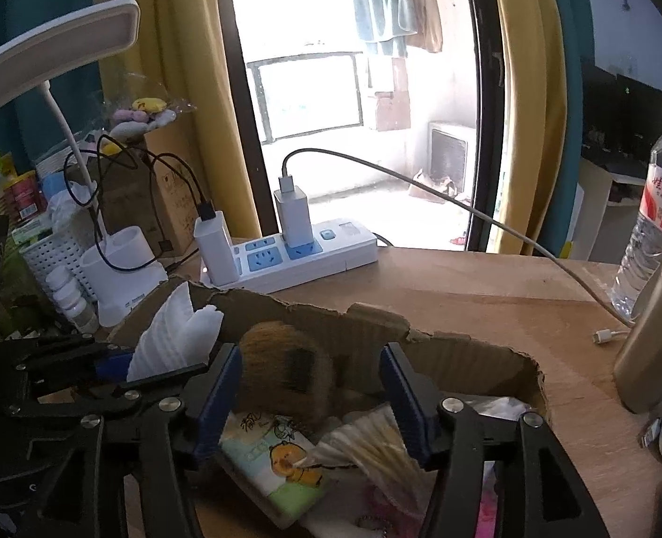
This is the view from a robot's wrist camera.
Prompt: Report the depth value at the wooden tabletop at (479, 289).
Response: 26 cm

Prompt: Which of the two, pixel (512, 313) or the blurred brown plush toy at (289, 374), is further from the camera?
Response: pixel (512, 313)

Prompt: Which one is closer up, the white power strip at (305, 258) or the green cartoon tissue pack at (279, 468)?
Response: the green cartoon tissue pack

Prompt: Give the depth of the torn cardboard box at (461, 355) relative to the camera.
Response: 14 cm

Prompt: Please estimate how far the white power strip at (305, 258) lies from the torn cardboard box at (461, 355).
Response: 18 cm

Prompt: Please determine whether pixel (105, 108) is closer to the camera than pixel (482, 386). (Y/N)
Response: N

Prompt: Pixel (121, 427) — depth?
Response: 6 cm

